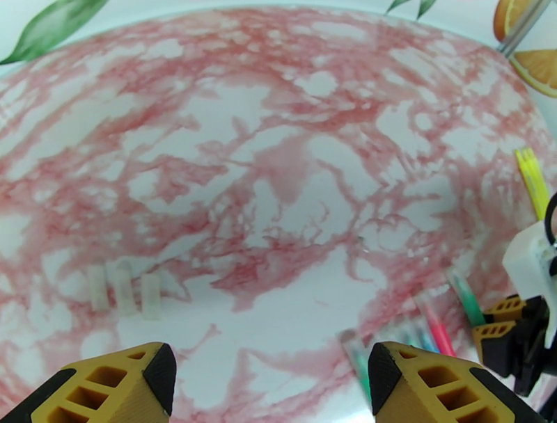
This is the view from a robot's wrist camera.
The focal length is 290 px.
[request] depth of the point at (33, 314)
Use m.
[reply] 0.184
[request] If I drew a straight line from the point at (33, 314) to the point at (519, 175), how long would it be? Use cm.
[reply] 62.3
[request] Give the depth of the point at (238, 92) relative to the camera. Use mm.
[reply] 281
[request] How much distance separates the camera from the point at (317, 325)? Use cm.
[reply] 22.0
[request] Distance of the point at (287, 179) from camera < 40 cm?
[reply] yes
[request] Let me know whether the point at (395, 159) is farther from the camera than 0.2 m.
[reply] yes
